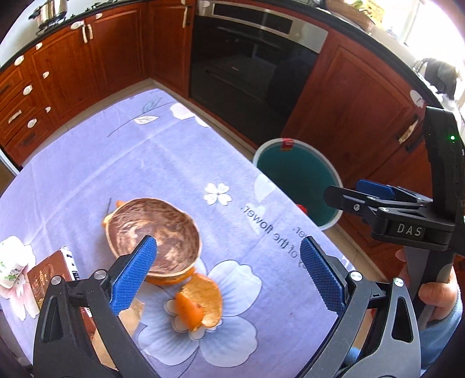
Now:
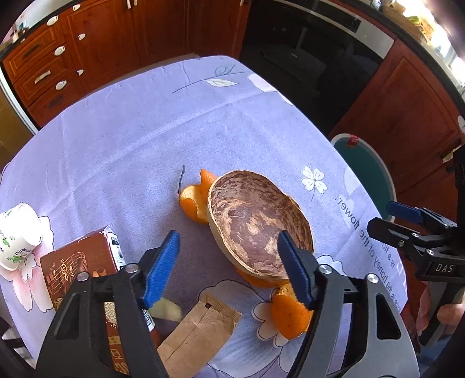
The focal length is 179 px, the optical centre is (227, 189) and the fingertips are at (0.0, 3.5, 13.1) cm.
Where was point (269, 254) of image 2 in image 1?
[167, 260]
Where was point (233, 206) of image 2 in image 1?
[139, 225]
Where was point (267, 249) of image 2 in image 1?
[167, 256]
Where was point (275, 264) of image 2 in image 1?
[169, 267]
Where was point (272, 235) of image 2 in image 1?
[173, 245]
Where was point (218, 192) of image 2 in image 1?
[123, 216]
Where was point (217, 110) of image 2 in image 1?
[138, 148]
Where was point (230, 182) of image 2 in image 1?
[133, 208]
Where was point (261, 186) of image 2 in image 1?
[161, 207]
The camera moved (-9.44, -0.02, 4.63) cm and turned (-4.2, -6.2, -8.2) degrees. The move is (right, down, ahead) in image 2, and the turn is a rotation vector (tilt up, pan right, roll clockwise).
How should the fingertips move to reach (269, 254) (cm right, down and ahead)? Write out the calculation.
Match in image 1: (167, 260)
Lens distortion: too large to triangulate
Estimated depth ≈ 14.8 cm
Right of the camera ≈ 3.7 cm
Down from the camera ≈ 5.8 cm
Offset = (right, down, depth) - fingertips = (3.7, 5.8, 14.8) - (0.0, 3.5, 13.1) = (3.7, 2.3, 1.7) cm
Between the fingers? no
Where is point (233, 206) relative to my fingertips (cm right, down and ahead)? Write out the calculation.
Match in image 1: (139, 225)
Lens distortion: too large to triangulate
Estimated depth ≈ 16.1 cm
Right of the camera = (x - centre x) · depth / focal length = (233 - 227) · 16.1 / 179 = 0.5 cm
Down from the camera = (y - centre y) · depth / focal length = (206 - 189) · 16.1 / 179 = 1.5 cm
Offset = (right, down, depth) - fingertips = (0.5, 1.5, 16.1) - (0.0, 3.5, 13.1) = (0.5, -2.0, 3.0) cm
Between the fingers? no
